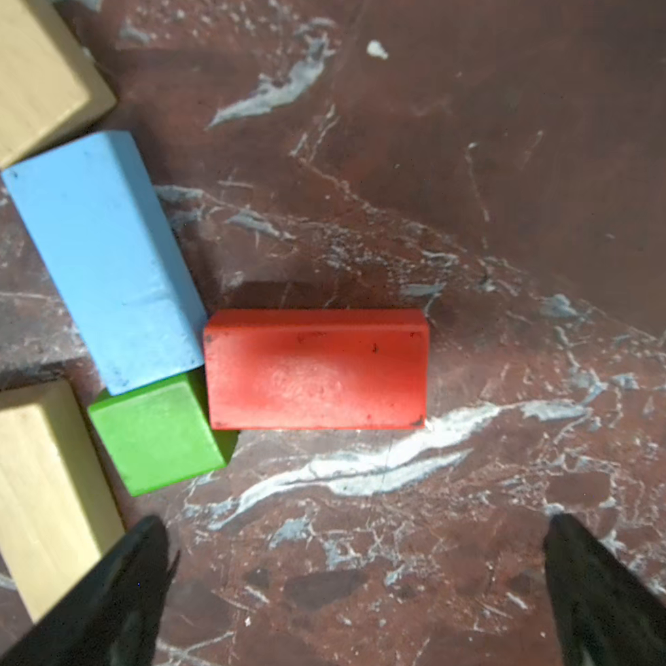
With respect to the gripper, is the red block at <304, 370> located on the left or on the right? left
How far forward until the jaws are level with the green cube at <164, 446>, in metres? 0.033
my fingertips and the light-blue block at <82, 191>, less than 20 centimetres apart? yes
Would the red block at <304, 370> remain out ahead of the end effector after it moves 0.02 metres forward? yes
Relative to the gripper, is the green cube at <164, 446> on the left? yes
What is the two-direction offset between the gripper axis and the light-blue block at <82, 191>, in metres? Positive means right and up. (-0.068, 0.055)
